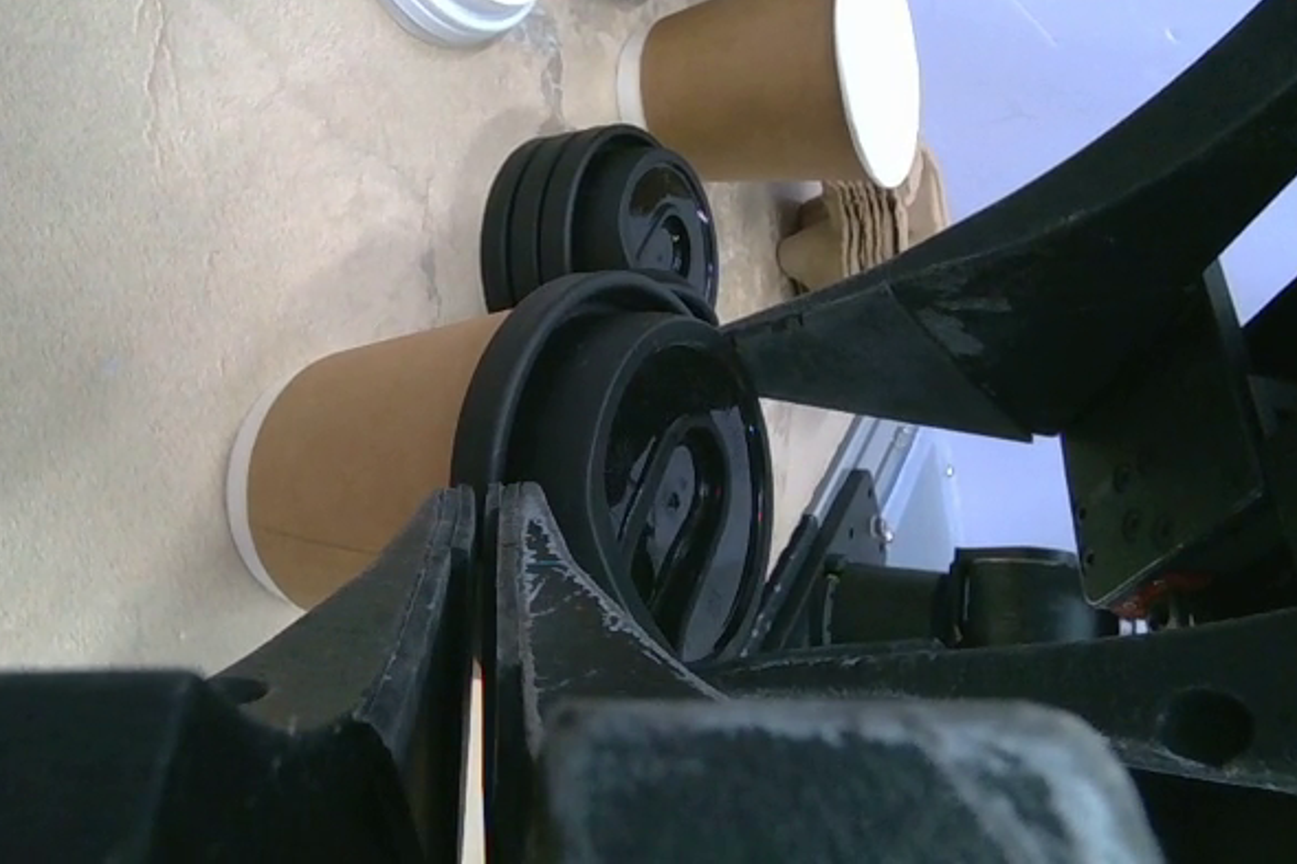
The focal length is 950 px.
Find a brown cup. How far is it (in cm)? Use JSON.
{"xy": [783, 100], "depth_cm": 31.8}
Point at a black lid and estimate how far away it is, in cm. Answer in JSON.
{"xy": [621, 423], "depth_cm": 16.9}
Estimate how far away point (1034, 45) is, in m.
0.589
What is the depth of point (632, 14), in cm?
37.5
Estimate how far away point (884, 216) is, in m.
0.439
